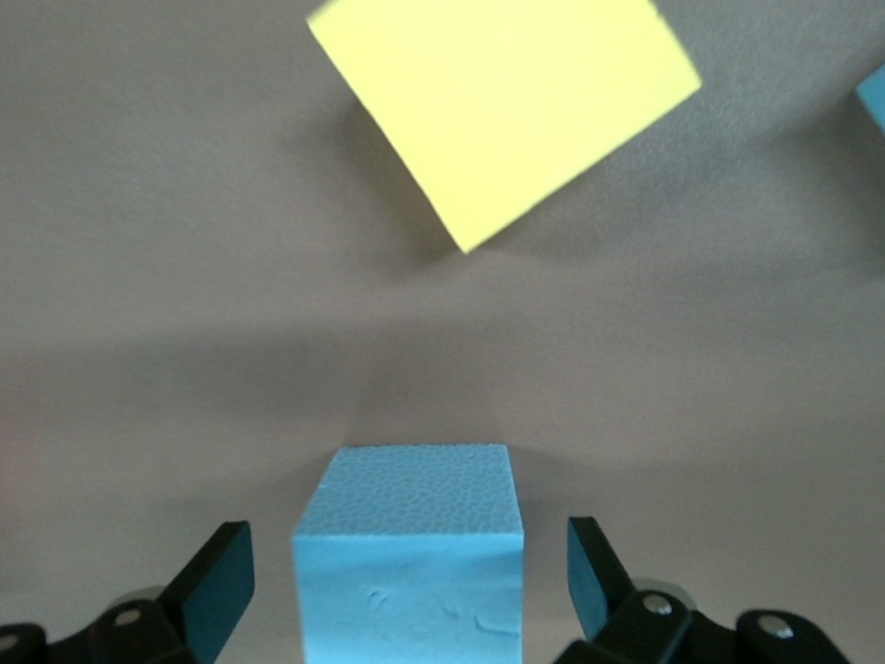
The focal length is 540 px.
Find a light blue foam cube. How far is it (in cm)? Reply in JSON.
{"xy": [407, 540], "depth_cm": 13.4}
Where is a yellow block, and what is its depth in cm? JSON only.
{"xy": [499, 97], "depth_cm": 11.3}
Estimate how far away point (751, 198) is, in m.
0.173
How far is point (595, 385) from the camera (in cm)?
18.6
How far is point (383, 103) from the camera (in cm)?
11.4
